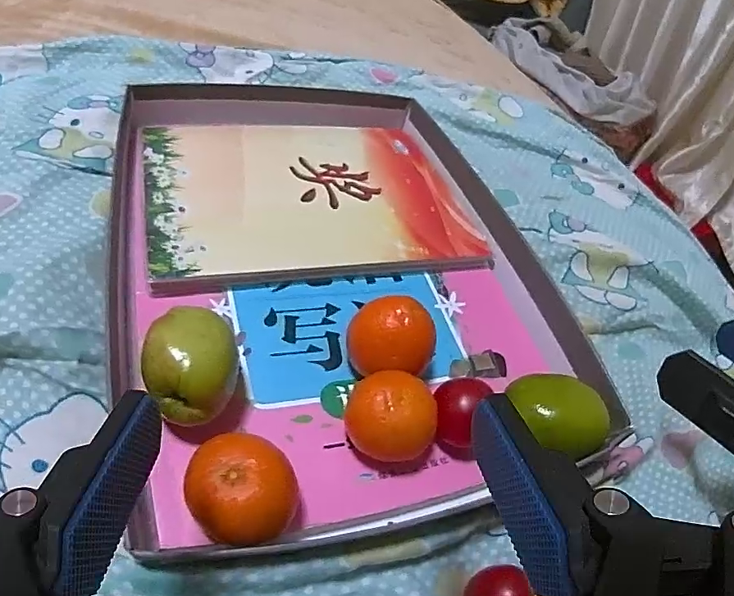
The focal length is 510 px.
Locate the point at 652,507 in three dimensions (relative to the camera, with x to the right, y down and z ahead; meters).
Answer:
(0.161, 0.118, 0.234)

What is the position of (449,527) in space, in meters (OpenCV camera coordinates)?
(0.034, 0.090, 0.183)

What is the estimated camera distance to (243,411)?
20.7 centimetres

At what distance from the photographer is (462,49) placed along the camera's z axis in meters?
0.648

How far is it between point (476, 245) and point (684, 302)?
0.194 metres

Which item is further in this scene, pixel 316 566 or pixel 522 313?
pixel 522 313

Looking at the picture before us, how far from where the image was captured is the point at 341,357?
239mm

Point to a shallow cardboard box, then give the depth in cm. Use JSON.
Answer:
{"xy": [528, 270], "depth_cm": 29.0}

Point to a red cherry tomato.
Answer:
[462,411]

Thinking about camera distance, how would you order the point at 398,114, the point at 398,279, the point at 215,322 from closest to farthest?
the point at 215,322
the point at 398,279
the point at 398,114

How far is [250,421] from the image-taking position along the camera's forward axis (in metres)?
0.204

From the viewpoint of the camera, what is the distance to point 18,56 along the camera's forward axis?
1.007 ft

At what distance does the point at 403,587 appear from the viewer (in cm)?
17.5

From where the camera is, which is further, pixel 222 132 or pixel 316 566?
pixel 222 132

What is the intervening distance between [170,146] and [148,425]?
239 mm

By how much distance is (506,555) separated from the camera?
7.97 inches

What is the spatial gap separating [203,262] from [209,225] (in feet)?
0.094

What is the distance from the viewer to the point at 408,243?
293mm

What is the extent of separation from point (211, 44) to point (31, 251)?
0.313 metres
